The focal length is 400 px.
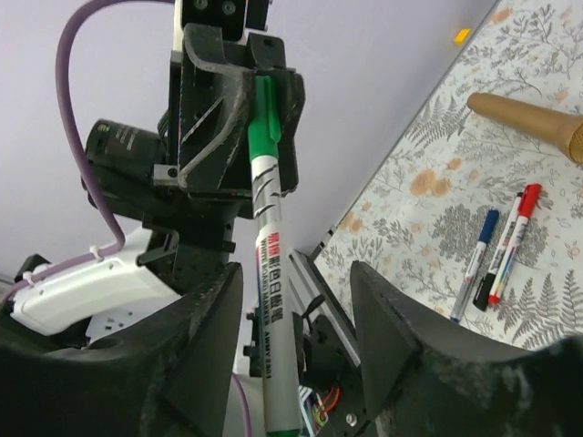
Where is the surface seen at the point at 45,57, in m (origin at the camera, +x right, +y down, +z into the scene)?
(-0.357, -0.233, 0.574)

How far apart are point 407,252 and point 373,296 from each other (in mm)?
466

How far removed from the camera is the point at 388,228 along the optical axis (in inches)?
23.96

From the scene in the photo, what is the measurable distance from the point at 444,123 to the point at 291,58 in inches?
10.93

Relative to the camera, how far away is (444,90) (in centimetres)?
64.9

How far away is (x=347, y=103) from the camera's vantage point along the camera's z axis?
2.412 ft

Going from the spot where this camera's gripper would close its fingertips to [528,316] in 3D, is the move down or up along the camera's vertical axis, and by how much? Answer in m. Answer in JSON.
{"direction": "down", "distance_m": 0.075}

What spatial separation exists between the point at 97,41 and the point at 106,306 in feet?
1.369

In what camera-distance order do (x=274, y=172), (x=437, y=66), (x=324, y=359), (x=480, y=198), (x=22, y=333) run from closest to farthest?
(x=274, y=172), (x=22, y=333), (x=480, y=198), (x=324, y=359), (x=437, y=66)

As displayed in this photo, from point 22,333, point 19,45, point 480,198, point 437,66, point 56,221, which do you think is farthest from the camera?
point 437,66

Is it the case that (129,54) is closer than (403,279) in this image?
No

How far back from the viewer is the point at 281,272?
0.123 meters

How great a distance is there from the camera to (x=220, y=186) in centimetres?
20.8

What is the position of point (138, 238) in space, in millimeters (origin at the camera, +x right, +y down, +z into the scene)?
(-140, 18, 362)

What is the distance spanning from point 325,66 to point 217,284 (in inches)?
25.66

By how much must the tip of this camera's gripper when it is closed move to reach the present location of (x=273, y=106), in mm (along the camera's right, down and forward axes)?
(-9, -63, 5)

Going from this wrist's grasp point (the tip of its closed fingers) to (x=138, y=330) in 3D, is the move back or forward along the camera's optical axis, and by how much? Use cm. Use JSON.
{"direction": "back", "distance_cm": 6.5}

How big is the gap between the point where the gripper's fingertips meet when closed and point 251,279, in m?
0.691

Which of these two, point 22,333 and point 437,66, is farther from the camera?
point 437,66

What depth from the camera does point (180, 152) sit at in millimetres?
206

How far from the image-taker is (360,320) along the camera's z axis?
0.425ft

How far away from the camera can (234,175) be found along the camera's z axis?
0.209m

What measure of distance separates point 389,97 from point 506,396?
76.9cm

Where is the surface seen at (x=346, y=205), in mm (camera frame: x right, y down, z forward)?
(106, -25, 758)

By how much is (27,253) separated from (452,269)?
679mm

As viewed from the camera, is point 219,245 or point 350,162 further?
point 350,162

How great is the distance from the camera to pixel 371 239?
633 millimetres
